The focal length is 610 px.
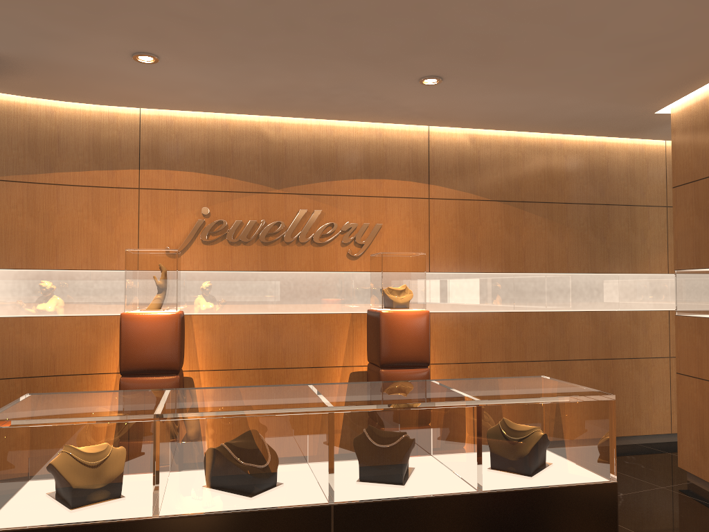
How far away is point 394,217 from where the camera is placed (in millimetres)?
6116

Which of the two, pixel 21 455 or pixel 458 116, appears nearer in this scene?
pixel 21 455

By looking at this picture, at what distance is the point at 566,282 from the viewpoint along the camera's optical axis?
651 cm

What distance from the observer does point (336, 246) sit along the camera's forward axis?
19.6ft

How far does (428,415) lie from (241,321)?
140 inches

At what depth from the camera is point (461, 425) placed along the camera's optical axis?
250cm

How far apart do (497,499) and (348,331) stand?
11.6ft

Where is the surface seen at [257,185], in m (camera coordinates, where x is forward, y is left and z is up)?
(5.83, 0.92, 0.77)

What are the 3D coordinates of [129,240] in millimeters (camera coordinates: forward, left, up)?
(5555, 2039, 229)

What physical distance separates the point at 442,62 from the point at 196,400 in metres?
3.05

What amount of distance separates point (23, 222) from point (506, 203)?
4.56 metres

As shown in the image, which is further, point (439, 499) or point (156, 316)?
point (156, 316)

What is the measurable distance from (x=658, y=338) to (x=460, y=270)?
242cm

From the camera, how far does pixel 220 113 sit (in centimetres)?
578

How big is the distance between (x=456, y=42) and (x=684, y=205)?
2.74m

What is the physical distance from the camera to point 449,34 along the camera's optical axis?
393 centimetres

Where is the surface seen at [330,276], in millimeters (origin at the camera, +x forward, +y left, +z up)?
(5956, 232, -104)

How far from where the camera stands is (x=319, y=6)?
354 cm

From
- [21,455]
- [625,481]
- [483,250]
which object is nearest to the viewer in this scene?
[21,455]

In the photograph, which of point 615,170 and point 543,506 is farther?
point 615,170

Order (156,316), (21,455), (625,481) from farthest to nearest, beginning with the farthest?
(625,481)
(156,316)
(21,455)

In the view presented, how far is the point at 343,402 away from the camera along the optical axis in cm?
247

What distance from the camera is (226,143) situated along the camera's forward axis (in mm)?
5780
